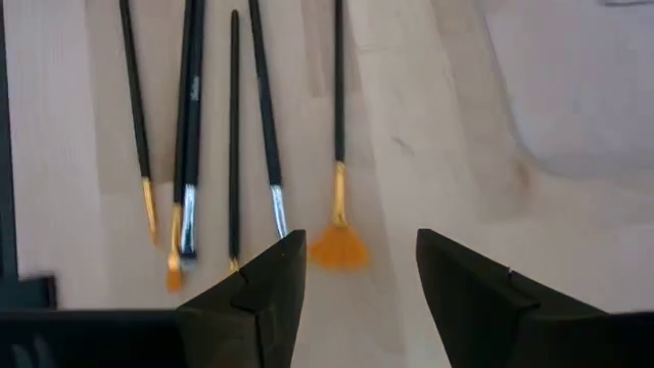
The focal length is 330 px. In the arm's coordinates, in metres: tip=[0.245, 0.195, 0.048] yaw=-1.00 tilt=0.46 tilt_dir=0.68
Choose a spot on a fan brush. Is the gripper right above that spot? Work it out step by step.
Fan brush: at (337, 243)
Where the gripper would land: (355, 235)
Offset right in the image ~ -0.009 m
Offset up in the image ~ -0.005 m
Image right, in the arm's axes = (cos(yaw), sin(yaw)) = (cos(-1.00), sin(-1.00)) = (0.540, -0.841)
Image up, in the arm's axes = (-sin(yaw), cos(yaw)) = (0.841, 0.540)
Move = offset right * image right + offset up * image up = -0.009 * (0.540, -0.841) + (-0.005) * (0.841, 0.540) = (-0.009, 0.005) m
Target = tip + move = (0.245, 0.195) + (-0.009, 0.005) = (0.236, 0.200) m
Distance to move = sqrt((-0.009)**2 + 0.005**2) = 0.010 m
Lined up (within 0.02 m)? 0.010 < 0.02, so yes
